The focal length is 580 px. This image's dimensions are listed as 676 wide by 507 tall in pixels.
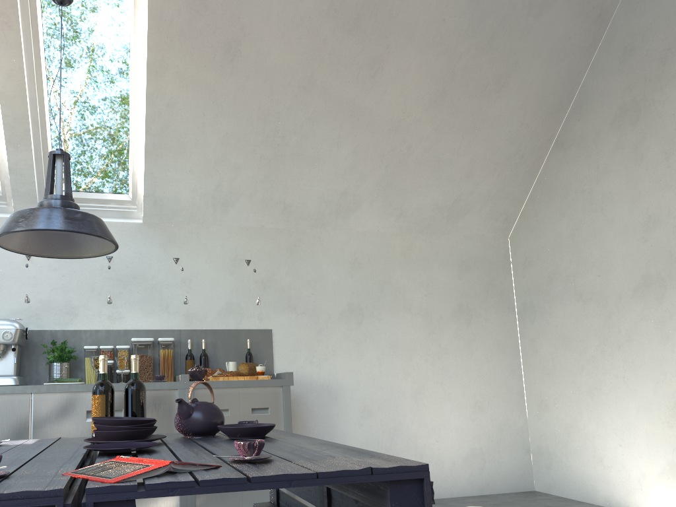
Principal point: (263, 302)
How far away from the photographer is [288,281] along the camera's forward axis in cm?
497

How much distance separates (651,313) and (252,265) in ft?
9.77

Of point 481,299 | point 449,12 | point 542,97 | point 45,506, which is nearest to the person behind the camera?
point 45,506

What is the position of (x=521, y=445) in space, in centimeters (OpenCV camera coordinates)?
(231, 131, 527)

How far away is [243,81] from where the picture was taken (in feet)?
13.7

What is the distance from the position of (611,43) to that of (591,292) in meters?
1.90

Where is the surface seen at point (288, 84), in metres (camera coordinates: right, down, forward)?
(0.18, -1.61, 4.25)

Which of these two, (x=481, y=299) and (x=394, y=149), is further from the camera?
(x=481, y=299)

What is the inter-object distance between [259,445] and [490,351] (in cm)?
438

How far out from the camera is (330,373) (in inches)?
194

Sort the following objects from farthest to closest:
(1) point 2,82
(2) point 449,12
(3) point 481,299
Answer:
(3) point 481,299, (2) point 449,12, (1) point 2,82

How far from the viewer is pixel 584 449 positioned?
467cm

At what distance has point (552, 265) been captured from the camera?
5022 mm

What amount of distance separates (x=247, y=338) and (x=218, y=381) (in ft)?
2.46

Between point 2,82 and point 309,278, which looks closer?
point 2,82

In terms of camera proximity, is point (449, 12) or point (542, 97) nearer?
point (449, 12)

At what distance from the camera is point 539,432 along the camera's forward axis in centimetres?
518

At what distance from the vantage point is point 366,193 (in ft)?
16.3

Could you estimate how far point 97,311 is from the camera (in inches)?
179

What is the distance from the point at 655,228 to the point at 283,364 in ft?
9.54

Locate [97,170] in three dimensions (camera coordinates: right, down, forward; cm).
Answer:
(-133, -104, 456)

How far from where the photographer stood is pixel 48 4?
12.5ft

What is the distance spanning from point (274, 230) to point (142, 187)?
1.16 m
